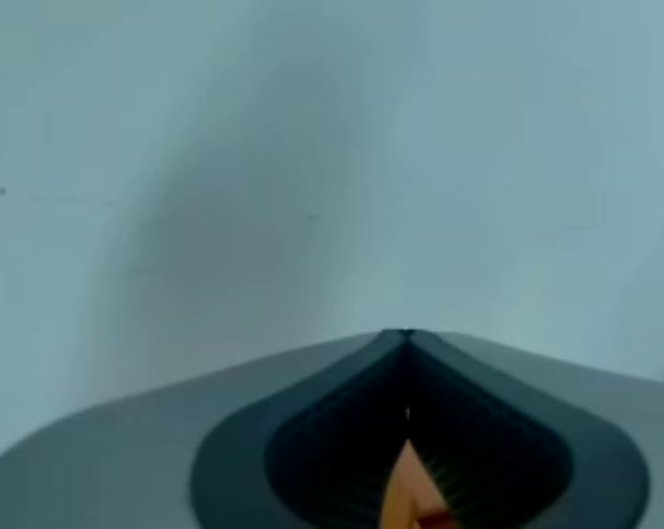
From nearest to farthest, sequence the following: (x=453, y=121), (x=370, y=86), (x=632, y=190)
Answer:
(x=370, y=86) < (x=453, y=121) < (x=632, y=190)

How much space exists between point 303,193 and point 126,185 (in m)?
0.192

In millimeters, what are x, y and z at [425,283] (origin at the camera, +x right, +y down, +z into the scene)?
(122, 28, 498)

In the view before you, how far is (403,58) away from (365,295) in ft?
0.993

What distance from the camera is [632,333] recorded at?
0.674 m

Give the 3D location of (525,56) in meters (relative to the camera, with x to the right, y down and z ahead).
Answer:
(0.287, -0.301, 0.451)

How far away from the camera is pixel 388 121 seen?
429mm

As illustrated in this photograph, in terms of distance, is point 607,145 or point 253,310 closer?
point 253,310

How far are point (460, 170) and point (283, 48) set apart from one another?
27.6cm

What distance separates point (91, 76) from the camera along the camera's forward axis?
0.340 metres

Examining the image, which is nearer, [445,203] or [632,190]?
[445,203]

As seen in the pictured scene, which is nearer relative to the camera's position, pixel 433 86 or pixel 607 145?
pixel 433 86

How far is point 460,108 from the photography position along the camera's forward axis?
44.7 cm

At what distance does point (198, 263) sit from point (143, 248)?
61mm

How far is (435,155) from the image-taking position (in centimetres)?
45.6

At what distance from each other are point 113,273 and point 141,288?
0.109 feet

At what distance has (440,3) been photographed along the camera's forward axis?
0.401 meters

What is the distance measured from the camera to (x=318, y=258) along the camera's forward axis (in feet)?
1.483

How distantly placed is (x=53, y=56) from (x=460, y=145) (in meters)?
0.498

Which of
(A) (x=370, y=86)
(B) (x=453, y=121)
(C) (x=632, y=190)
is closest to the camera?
(A) (x=370, y=86)

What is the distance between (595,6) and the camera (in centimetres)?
45.8

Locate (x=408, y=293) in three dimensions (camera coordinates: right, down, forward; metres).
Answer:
(0.097, 0.039, 0.495)

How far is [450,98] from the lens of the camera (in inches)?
17.32
